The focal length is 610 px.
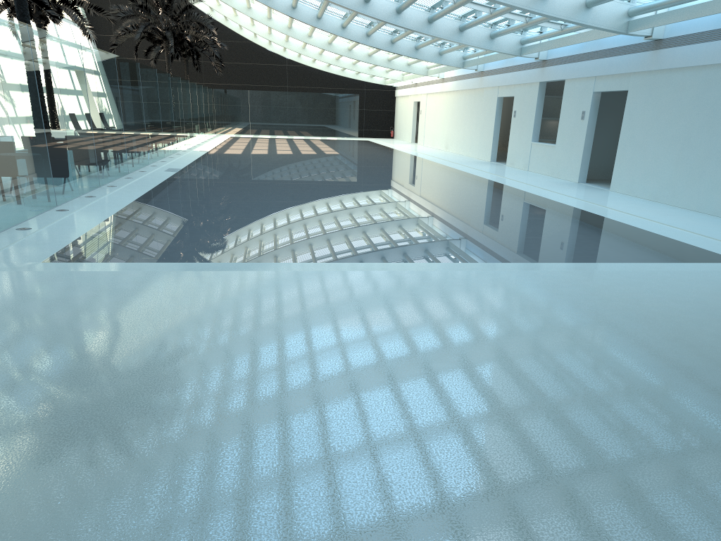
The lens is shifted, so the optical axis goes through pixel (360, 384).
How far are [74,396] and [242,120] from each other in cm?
4007

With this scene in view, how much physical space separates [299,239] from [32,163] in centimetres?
435

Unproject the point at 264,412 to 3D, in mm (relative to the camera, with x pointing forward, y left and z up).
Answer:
(3527, 552, -159)

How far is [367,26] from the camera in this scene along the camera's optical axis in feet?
75.4

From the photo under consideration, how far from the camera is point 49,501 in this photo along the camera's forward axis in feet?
8.78

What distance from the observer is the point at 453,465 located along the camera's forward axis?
3.06 meters

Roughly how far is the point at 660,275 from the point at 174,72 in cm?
4001

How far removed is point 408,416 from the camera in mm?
3535

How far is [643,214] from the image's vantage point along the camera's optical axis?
11526 millimetres

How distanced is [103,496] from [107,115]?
13.3 metres

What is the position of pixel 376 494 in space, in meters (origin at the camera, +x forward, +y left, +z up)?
(2.80, -0.07, -0.50)

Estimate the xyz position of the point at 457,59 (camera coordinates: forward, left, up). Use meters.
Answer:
(23.76, -3.75, 12.58)

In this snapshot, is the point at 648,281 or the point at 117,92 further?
the point at 117,92

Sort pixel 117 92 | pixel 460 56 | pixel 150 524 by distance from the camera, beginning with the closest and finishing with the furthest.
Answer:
1. pixel 150 524
2. pixel 117 92
3. pixel 460 56

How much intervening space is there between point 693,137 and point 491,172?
7488mm

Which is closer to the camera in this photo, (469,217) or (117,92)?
(469,217)

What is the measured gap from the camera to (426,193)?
45.7ft

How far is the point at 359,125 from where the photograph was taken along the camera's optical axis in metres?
41.7

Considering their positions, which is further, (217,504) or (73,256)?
(73,256)

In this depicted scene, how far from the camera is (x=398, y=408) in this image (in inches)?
143

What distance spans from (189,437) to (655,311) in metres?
4.44

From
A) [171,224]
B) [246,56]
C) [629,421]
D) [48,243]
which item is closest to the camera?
[629,421]

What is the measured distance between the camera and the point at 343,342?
15.2 ft
